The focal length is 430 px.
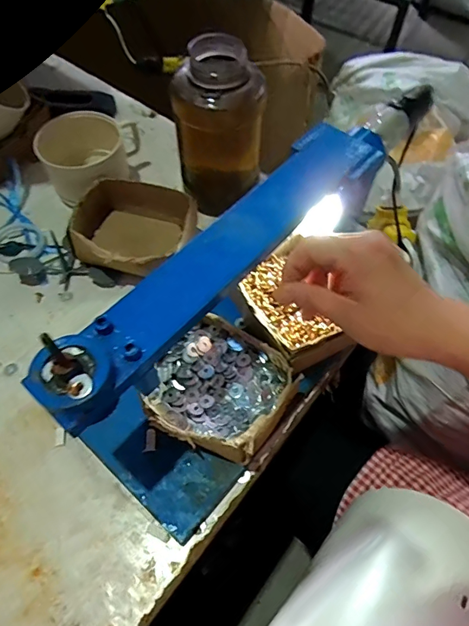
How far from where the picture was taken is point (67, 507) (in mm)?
393

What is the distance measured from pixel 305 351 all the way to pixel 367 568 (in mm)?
179

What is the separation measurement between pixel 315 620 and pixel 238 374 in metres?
0.205

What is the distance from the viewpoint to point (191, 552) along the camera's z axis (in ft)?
1.238

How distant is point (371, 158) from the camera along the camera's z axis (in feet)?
1.293

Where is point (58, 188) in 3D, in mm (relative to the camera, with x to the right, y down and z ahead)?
(-235, -165, 573)

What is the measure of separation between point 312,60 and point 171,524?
1014 millimetres

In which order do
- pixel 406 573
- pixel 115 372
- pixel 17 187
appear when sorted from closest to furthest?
pixel 115 372
pixel 406 573
pixel 17 187

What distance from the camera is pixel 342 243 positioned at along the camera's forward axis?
1.002ft

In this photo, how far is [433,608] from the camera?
0.998ft

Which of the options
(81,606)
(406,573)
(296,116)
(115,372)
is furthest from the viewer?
(296,116)

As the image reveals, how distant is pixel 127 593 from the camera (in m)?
0.359

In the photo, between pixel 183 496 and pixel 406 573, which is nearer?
pixel 406 573

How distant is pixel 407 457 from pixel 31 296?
0.494 meters

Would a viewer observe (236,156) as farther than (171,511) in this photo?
Yes

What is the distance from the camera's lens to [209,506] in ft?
1.266

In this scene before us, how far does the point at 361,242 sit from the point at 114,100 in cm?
57.8

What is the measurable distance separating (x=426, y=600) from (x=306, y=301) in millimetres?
230

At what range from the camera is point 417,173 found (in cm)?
98.9

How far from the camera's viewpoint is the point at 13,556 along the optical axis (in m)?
0.374

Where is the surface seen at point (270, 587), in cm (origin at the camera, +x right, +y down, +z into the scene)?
(8.1, 61.2, 96.0)

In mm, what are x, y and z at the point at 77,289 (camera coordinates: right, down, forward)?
(-191, -29, 522)

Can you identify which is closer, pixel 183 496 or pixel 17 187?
pixel 183 496
